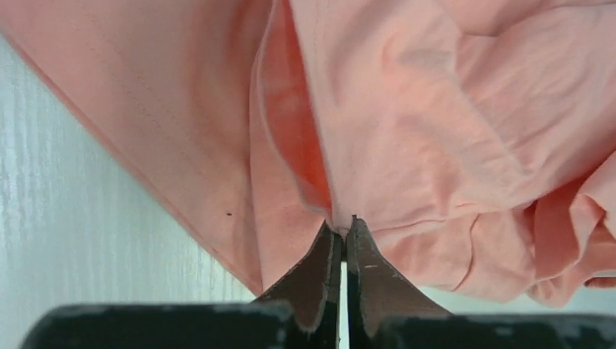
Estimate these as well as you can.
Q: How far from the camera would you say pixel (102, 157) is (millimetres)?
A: 175 mm
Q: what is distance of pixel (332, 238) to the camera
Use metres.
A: 0.121 m
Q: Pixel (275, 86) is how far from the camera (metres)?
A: 0.188 m
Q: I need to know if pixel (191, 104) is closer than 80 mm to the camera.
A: no
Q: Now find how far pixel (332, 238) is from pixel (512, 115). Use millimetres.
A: 156 mm
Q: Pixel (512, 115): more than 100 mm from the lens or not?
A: yes
